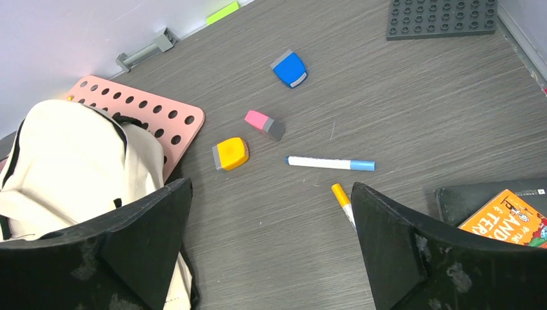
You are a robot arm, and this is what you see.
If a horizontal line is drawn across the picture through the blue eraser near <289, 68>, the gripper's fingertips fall below it.
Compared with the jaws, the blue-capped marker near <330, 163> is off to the right.
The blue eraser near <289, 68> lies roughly 322 millimeters from the fingertips.
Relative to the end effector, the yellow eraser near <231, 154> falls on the left.
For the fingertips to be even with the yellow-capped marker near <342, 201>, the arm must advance 101 millimeters.
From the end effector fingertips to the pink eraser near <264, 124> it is 252 millimeters.
